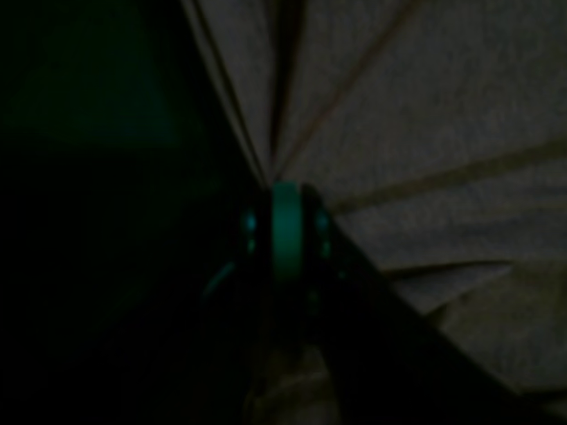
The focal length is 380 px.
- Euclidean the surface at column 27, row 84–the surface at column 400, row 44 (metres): 0.10
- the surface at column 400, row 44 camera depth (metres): 0.11
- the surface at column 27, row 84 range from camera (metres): 0.10
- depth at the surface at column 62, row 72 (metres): 0.10
